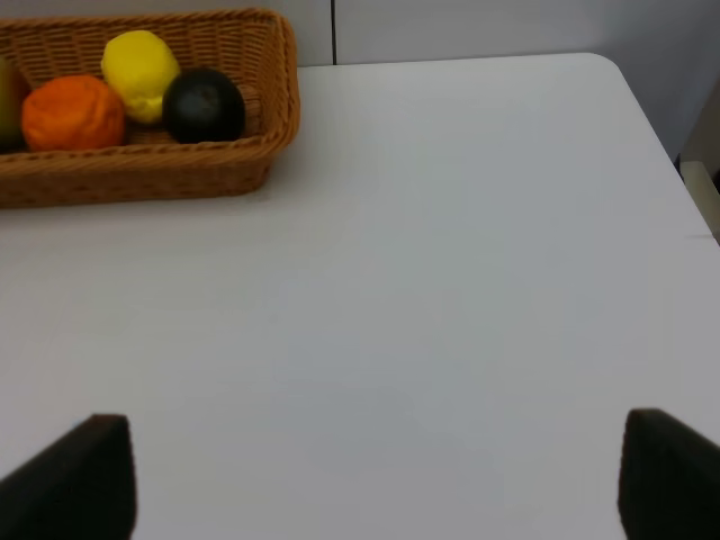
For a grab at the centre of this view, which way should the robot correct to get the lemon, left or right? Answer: Left.
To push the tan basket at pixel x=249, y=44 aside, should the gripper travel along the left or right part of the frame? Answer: Left.
